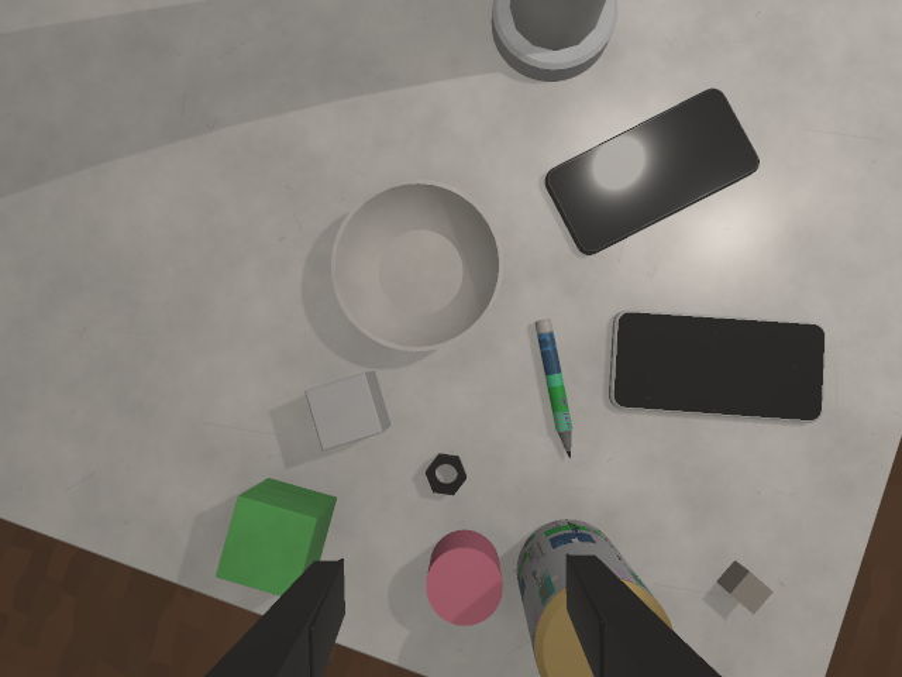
<question>How far is it, along the gripper's heading, from the fingertips to the cube at (744, 587)?</question>
<answer>20.4 cm</answer>
<question>How far is the can at (550, 591) from where the fingertips are?</question>
<answer>16.1 cm</answer>
<question>What's the fingertip-to-target distance if the target is the block at (275, 535)?</question>
<answer>22.5 cm</answer>
<question>Tell me the sideways distance I'd have to cover to line up with the spot at (95, 502).</question>
<answer>left by 26.6 cm</answer>
<question>Sideways and up-down adjustment to point the claw at the cube at (348, 409)?</question>
<answer>left by 6.8 cm and up by 1.8 cm</answer>
